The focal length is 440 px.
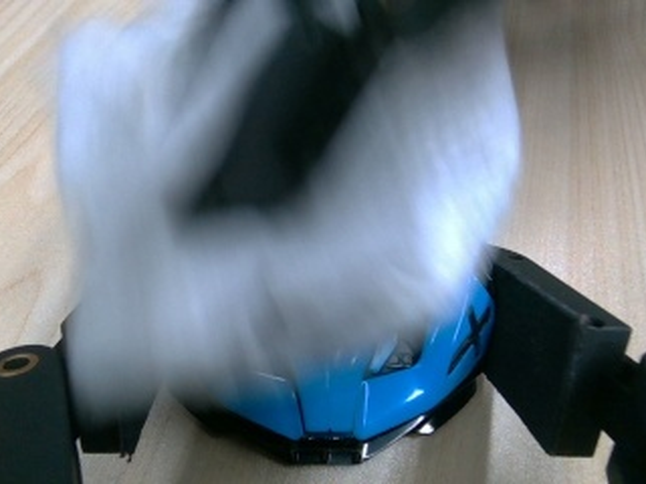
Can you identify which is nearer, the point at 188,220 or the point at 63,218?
the point at 188,220

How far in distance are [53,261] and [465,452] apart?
4.28 inches

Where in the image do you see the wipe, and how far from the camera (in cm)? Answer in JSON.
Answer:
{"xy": [287, 230], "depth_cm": 6.5}

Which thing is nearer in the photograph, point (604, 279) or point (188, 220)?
point (188, 220)

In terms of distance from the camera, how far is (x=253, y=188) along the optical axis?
65 mm

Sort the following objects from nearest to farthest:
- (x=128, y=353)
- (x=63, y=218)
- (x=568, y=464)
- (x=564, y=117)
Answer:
1. (x=128, y=353)
2. (x=568, y=464)
3. (x=63, y=218)
4. (x=564, y=117)

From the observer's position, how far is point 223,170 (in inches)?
2.56

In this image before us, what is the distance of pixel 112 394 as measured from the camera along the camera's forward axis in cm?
6.2

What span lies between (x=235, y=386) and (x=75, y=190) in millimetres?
84

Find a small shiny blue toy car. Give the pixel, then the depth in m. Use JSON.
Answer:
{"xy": [358, 396], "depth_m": 0.072}

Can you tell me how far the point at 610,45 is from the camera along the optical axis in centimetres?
16.7

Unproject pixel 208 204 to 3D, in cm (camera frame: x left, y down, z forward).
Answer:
(1.7, -0.6, 6.4)

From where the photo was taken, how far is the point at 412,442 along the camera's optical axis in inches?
3.75

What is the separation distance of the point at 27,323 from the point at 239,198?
7.4cm

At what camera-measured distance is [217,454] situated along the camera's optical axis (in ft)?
0.296

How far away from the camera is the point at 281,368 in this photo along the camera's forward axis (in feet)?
0.226

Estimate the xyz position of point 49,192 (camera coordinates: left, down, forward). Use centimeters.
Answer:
(7.8, -1.4, 11.8)

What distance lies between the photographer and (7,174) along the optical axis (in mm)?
120
